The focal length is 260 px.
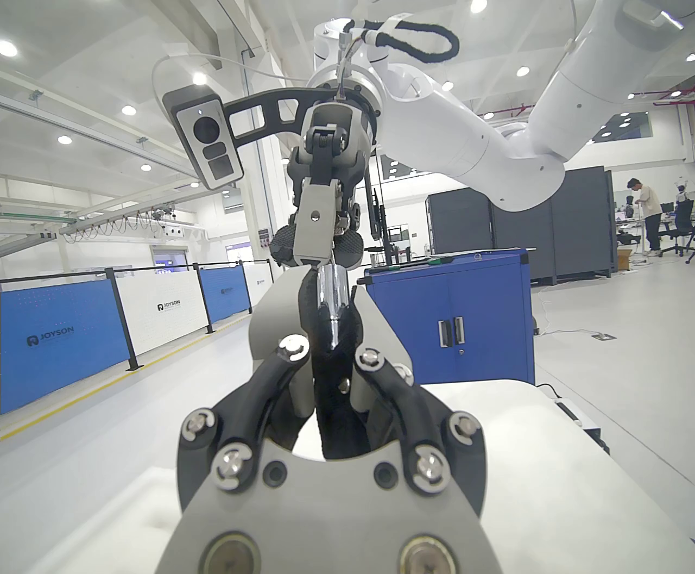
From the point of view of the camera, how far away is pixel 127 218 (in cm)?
595.8

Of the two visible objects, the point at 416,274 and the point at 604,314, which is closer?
the point at 416,274

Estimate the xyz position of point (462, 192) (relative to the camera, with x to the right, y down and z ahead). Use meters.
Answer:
(1.873, -1.429, 3.692)

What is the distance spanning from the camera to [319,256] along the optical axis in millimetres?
152

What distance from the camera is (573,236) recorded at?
3.40 m

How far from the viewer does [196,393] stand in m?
2.07

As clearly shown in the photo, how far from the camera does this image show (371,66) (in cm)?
22.9

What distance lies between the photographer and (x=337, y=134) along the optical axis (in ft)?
0.51

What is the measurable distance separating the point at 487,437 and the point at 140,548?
437 mm

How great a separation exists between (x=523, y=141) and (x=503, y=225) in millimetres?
4024

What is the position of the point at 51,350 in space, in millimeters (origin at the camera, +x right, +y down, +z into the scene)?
(-2524, 528, 2151)

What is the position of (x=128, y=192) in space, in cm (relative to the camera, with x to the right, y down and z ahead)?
(-498.2, -242.4, 611.8)

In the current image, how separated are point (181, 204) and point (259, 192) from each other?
8.223ft

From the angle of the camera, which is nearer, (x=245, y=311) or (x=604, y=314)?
(x=604, y=314)

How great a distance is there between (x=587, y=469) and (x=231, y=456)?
417 millimetres

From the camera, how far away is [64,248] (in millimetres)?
4927

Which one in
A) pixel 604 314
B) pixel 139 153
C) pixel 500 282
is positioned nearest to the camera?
pixel 500 282

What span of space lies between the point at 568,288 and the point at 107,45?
6993mm

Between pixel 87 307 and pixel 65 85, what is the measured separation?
3.67 meters

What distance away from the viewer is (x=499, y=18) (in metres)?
3.73

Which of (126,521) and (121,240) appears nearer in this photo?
(126,521)

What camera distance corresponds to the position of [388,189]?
6.17 metres

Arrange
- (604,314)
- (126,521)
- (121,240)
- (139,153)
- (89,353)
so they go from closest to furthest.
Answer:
(126,521) < (604,314) < (89,353) < (139,153) < (121,240)
